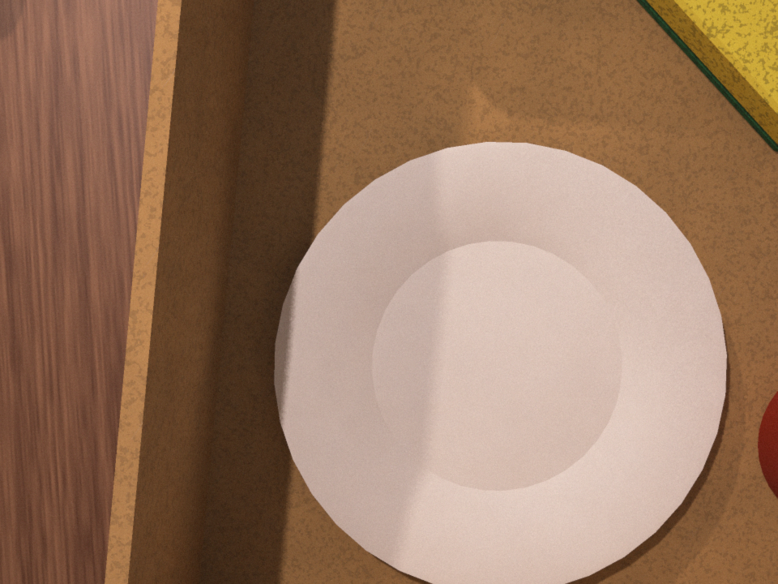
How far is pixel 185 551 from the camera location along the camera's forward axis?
345 mm

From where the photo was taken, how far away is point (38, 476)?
1.255 feet

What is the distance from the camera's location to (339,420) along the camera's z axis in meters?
0.37

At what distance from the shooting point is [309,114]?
375mm

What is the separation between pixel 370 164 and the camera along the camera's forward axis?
1.234 ft

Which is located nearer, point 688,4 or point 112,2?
point 688,4

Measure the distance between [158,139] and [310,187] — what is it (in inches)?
4.83

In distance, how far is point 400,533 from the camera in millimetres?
367

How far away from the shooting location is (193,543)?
358 millimetres

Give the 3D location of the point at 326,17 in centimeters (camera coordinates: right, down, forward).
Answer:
(-2.8, -12.3, 37.4)

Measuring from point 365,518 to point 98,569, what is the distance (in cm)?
12.8

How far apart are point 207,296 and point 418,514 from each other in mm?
133

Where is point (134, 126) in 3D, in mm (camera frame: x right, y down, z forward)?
(-115, -75, 379)

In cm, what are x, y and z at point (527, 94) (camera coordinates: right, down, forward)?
(6.3, -8.9, 37.5)

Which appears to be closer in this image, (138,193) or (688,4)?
(688,4)

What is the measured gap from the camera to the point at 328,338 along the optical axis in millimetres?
367

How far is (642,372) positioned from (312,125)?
0.605 feet

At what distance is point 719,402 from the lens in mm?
363

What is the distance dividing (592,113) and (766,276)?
0.353 feet

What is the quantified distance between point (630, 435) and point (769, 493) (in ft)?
0.24
